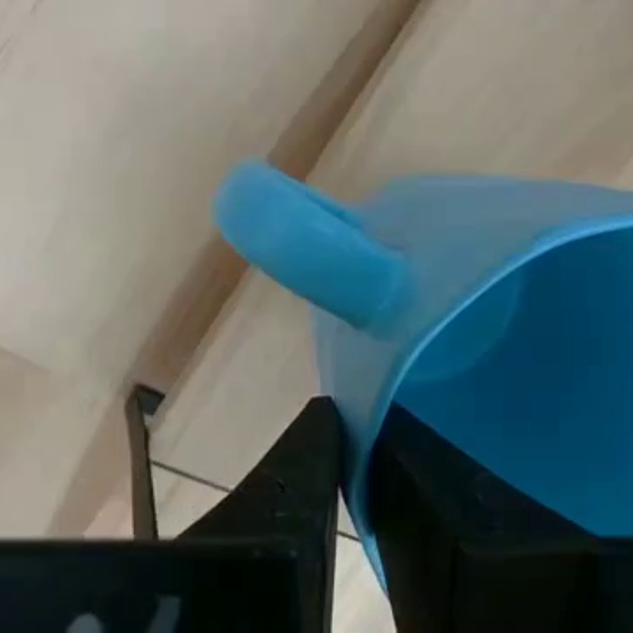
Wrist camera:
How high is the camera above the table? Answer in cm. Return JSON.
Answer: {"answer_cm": 23.3}
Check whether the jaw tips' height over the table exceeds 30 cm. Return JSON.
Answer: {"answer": false}
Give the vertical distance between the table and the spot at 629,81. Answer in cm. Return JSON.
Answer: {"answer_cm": 4.4}
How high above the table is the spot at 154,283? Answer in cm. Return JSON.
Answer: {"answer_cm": 0.0}
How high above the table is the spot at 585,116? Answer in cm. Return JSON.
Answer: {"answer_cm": 4.4}
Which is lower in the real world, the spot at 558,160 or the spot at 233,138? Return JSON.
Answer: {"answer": "spot at 233,138"}
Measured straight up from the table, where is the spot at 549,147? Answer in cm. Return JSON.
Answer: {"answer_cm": 4.4}
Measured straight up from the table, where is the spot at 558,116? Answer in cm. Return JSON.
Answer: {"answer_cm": 4.4}
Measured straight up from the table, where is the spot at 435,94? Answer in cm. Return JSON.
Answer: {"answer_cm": 4.4}
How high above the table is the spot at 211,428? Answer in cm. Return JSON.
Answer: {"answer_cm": 4.6}
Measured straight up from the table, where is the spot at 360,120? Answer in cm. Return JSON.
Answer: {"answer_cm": 4.3}
